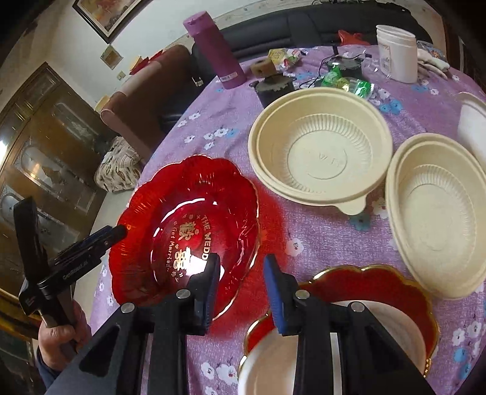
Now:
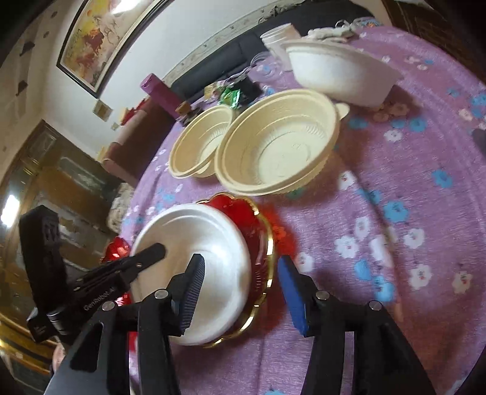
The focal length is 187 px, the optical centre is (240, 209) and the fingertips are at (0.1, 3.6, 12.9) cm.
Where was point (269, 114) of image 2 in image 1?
[430, 154]
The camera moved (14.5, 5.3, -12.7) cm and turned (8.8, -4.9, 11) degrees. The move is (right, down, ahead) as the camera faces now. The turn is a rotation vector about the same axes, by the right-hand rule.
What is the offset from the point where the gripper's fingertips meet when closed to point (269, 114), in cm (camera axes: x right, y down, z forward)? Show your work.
Match in image 1: (430, 154)
Lens distortion: too large to triangulate
Estimated depth ~ 22.3 cm
Right of the camera ~ 3.9 cm
Down from the camera ~ -12.7 cm
Offset = (right, down, depth) - fingertips = (3.9, -12.7, 22.3) - (0.1, 3.6, 12.9) = (3.8, -16.3, 9.4) cm
Between the fingers? no
